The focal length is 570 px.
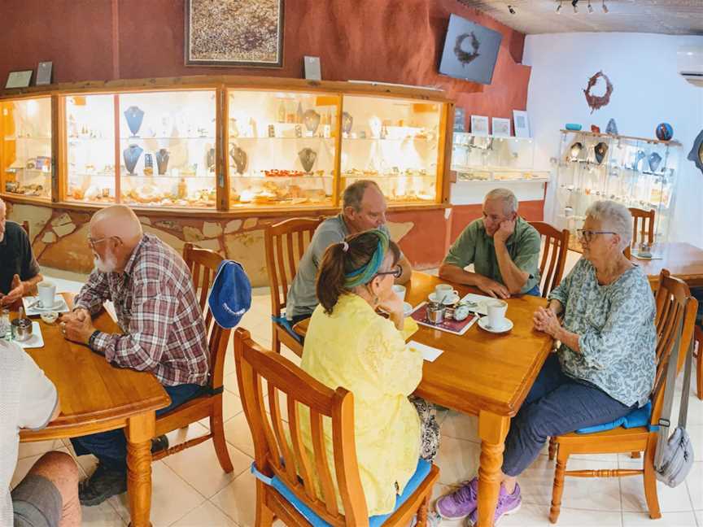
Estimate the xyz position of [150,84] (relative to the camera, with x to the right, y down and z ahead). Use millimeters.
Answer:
(-1637, -1464, 4648)

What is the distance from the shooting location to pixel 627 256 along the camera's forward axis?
3.22 metres

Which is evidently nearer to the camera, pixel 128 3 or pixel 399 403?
pixel 399 403

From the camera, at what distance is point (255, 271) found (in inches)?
198

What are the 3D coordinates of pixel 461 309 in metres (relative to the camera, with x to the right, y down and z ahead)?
(0.45, 0.19, 2.31)

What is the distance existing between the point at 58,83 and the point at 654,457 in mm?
5358

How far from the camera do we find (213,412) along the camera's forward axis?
7.46 feet

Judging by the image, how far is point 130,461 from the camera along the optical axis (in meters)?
1.77

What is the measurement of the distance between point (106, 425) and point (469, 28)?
607 cm

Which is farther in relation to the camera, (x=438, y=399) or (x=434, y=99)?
(x=434, y=99)

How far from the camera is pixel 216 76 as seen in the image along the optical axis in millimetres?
4559

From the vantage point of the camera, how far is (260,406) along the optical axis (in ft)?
5.16

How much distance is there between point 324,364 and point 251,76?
376 centimetres

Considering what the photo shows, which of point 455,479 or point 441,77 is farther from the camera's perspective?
point 441,77

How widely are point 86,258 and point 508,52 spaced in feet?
18.5

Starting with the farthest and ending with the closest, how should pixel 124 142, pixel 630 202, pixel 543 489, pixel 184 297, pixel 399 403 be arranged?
pixel 630 202, pixel 124 142, pixel 543 489, pixel 184 297, pixel 399 403

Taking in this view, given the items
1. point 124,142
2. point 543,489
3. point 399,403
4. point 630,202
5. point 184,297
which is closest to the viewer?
point 399,403

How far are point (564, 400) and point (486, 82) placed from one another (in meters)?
5.57

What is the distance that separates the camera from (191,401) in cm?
217

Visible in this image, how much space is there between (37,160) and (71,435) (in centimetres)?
460

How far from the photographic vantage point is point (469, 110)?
7027 mm

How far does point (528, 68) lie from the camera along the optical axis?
298 inches

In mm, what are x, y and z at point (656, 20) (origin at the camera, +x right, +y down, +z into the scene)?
(3060, -2439, 5719)
